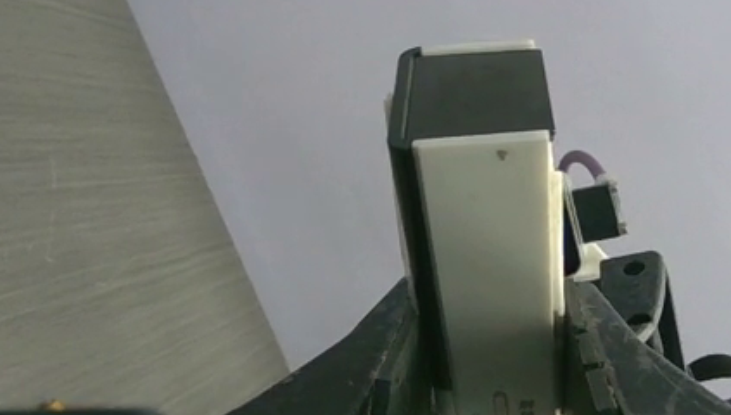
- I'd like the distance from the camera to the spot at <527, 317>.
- Estimated at 115 millimetres.
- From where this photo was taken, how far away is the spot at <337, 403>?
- 86 millimetres.
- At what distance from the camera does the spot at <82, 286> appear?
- The depth is 614 millimetres.
